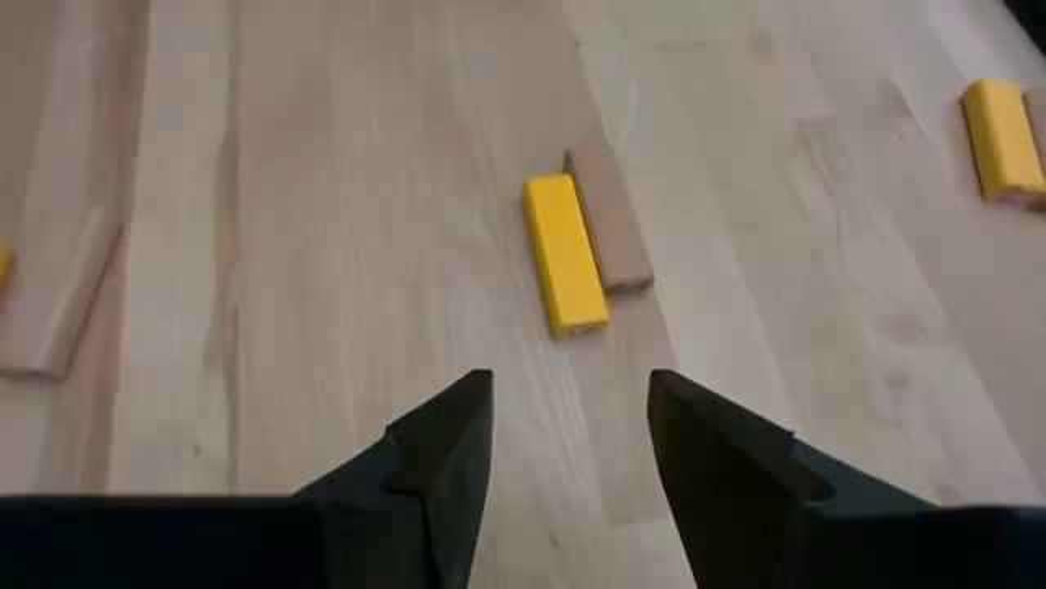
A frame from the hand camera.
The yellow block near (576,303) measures 25 mm across.
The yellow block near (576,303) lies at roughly 228 mm from the camera.
